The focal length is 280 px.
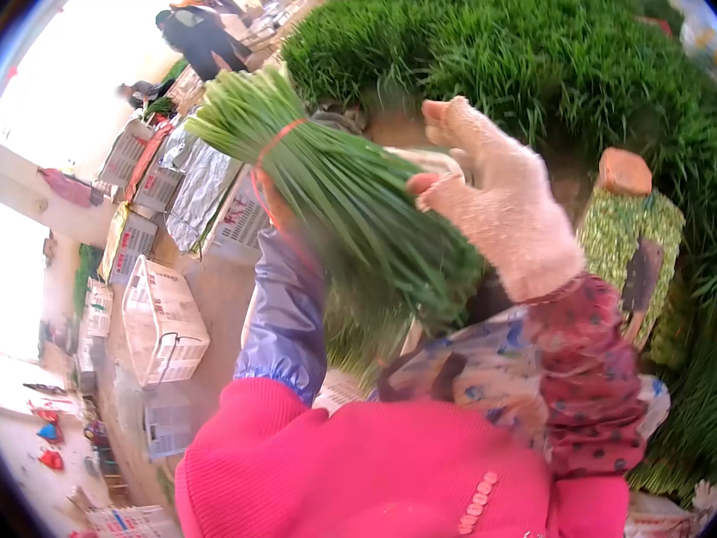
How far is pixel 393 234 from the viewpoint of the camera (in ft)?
1.107

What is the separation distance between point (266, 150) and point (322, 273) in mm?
177

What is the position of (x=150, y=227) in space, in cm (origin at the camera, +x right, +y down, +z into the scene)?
(-180.2, -33.9, 185.2)

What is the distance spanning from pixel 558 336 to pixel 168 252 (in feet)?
7.439

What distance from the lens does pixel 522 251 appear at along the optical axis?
156 millimetres

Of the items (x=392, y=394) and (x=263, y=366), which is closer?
(x=263, y=366)

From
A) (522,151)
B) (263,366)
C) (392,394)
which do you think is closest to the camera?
(522,151)

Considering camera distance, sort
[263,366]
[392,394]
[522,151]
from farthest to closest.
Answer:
[392,394], [263,366], [522,151]

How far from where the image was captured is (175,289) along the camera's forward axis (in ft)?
4.350

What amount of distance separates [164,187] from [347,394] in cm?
219.0

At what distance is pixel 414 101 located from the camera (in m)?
0.979

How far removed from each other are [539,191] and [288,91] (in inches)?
12.87

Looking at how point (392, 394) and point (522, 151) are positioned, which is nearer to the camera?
point (522, 151)

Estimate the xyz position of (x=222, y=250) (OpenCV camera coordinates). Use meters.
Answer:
(-0.766, -0.099, 1.409)

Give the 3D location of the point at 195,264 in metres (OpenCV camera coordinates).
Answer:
(-1.002, -0.023, 1.475)

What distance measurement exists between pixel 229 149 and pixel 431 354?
1.335 ft

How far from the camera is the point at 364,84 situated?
3.316 feet

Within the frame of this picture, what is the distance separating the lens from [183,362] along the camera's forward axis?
1115 millimetres

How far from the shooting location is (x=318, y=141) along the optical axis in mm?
298

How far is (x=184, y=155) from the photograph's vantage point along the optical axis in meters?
1.163

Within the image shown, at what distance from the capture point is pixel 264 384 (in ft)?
0.832

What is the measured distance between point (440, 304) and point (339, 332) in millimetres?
466
